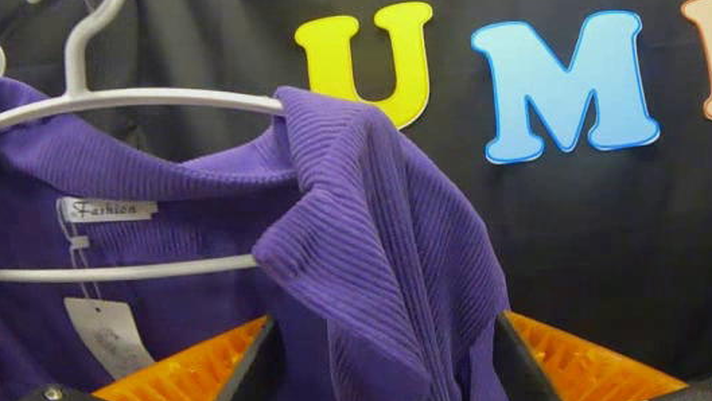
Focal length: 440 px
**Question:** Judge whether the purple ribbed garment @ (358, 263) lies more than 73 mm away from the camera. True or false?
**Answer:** true

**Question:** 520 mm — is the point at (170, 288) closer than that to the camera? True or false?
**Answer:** true

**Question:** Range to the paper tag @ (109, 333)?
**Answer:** 214 mm

